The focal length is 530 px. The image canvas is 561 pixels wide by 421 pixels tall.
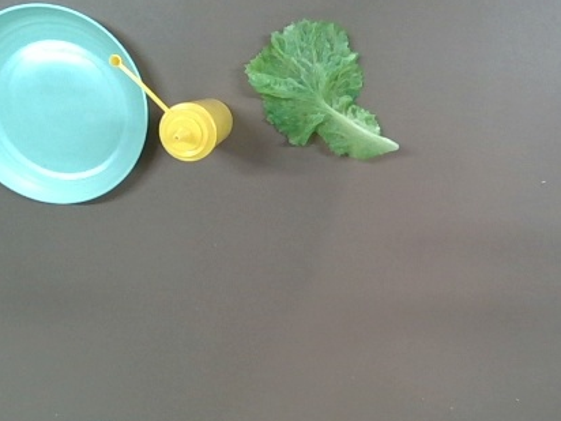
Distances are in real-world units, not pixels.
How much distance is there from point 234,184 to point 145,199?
0.103 meters

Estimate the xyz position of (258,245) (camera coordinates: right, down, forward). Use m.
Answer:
(-0.025, 0.042, 0.611)

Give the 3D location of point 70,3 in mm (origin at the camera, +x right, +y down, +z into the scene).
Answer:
(-214, -210, 561)

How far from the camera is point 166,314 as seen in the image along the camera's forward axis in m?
0.633

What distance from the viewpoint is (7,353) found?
0.651 meters

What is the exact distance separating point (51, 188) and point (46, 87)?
4.17 inches

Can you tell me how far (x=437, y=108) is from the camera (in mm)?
572

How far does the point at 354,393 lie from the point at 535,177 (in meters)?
0.337

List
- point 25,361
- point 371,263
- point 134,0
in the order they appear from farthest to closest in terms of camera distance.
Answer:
point 25,361 → point 371,263 → point 134,0

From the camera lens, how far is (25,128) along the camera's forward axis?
22.98 inches

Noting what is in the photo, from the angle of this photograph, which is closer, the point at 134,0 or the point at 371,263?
the point at 134,0

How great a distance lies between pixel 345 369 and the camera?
642 millimetres

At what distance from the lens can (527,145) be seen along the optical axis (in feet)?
1.892

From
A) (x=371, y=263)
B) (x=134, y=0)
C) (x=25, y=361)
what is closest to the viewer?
(x=134, y=0)

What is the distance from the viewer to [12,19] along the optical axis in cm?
54.9

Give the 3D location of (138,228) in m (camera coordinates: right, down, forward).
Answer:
(-0.162, 0.021, 0.611)

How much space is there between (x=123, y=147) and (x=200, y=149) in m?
0.172

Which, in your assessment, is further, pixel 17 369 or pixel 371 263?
pixel 17 369

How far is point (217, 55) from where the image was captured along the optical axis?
0.568m

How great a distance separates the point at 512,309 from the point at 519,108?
238mm

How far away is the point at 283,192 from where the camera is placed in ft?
1.960

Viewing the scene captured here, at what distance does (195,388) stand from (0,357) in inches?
9.52

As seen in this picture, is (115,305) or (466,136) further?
(115,305)
